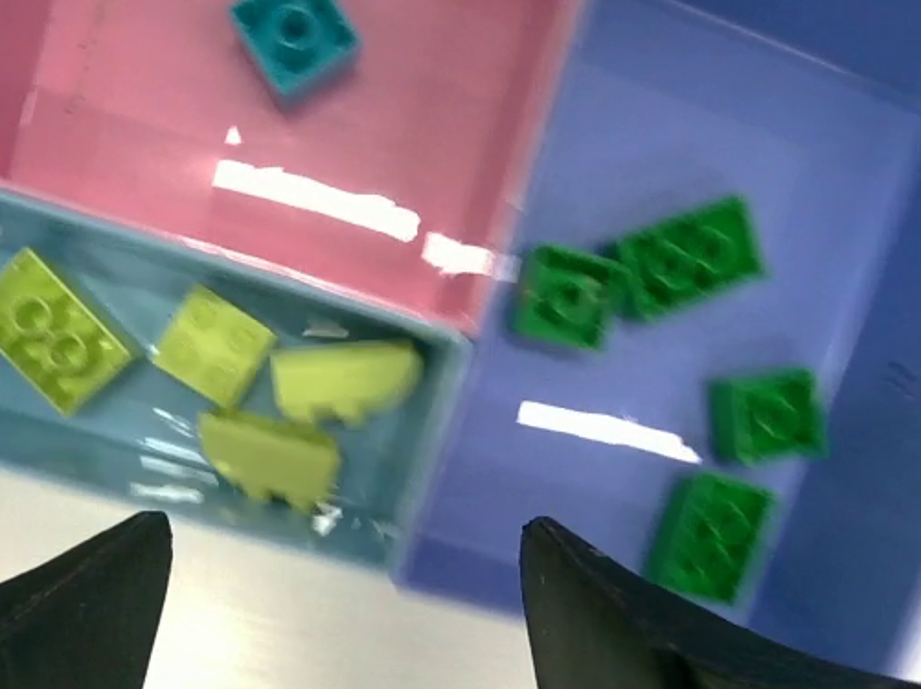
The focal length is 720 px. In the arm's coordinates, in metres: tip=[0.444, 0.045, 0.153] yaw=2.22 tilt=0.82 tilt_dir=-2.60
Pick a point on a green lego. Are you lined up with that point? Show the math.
Green lego: at (68, 350)
Spot straight below the gripper: (317, 479)
Offset right in the image ≈ -0.084 m
Offset up in the image ≈ 0.043 m
Image right, in the arm's axes = (cos(yaw), sin(yaw)) = (cos(2.22), sin(2.22)) = (-0.605, 0.797)
Image up, in the arm's axes = (-sin(yaw), cos(yaw)) = (-0.797, -0.605)
Move = offset right · image right + offset up · image up = -0.084 · (-0.605, 0.797) + 0.043 · (-0.797, -0.605) = (0.017, -0.093) m
Target = tip + move = (0.444, 0.045) + (0.017, -0.093) = (0.461, -0.048) m
Distance to move = √(0.017² + (-0.093)²) = 0.095 m
Lined up (within 0.02 m)? 0.095 ≥ 0.02, so no
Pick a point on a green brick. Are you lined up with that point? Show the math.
Green brick: at (767, 414)
Spot straight below the gripper: (317, 479)
Offset right in the image ≈ 0.166 m
Offset up in the image ≈ 0.022 m
Image right, in the arm's axes = (cos(yaw), sin(yaw)) = (cos(2.22), sin(2.22)) = (-0.605, 0.797)
Image up, in the arm's axes = (-sin(yaw), cos(yaw)) = (-0.797, -0.605)
Move = offset right · image right + offset up · image up = 0.166 · (-0.605, 0.797) + 0.022 · (-0.797, -0.605) = (-0.118, 0.119) m
Target = tip + move = (0.444, 0.045) + (-0.118, 0.119) = (0.326, 0.164) m
Distance to move = √((-0.118)² + 0.119²) = 0.168 m
Lined up (within 0.02 m)? 0.168 ≥ 0.02, so no
